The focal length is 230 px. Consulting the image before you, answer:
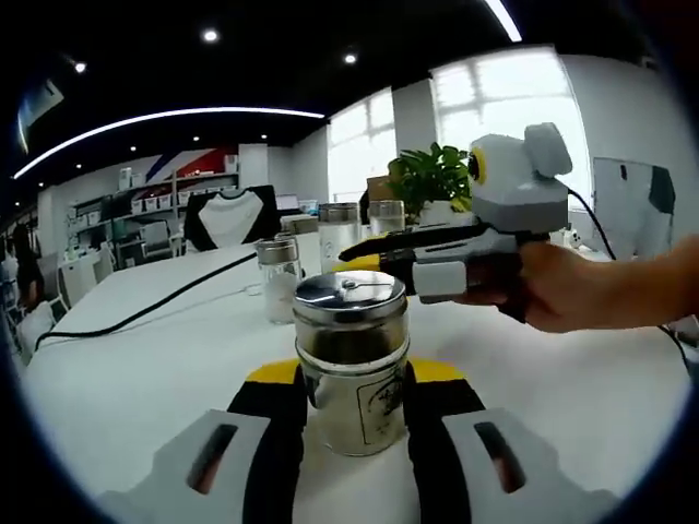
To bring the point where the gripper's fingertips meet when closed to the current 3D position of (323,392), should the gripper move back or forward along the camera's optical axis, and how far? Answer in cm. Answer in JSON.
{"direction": "back", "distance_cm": 4.7}

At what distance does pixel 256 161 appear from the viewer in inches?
173.83

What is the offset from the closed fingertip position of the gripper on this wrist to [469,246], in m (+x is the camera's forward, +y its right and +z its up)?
(0.001, 0.070, 0.059)

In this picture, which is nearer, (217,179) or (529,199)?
(529,199)

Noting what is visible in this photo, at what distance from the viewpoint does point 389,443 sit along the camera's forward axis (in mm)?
90

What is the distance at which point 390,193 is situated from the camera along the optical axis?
3.146ft

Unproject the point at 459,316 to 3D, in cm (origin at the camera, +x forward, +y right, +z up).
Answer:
(22.9, 11.2, -6.1)

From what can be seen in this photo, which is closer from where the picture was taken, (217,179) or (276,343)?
(276,343)

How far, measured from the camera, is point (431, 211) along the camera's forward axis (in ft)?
2.633

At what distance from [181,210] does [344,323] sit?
4904 mm

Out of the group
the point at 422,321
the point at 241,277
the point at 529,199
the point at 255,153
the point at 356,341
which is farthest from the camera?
the point at 255,153

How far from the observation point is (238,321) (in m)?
0.235

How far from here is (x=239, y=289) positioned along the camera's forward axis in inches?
13.27

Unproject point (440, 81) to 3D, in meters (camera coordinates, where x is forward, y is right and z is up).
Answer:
(2.031, 1.031, 2.197)

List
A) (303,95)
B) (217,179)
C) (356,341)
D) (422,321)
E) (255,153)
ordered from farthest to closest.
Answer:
(255,153)
(217,179)
(303,95)
(422,321)
(356,341)

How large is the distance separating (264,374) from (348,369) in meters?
0.043

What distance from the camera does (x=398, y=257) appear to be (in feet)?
0.452

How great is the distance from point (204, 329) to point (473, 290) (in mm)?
269

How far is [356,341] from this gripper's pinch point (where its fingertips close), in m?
0.060

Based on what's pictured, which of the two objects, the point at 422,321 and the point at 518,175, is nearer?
the point at 518,175

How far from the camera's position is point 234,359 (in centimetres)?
16.5

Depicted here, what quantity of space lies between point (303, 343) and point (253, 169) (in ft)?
17.282

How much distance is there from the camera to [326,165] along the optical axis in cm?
412.2

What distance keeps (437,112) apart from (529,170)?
9.408ft

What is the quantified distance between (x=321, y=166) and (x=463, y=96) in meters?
3.016

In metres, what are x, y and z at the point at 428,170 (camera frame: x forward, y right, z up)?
(0.767, 0.264, 0.329)

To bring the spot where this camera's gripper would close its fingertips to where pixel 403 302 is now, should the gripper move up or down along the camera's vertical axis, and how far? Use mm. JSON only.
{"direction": "up", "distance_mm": 35}
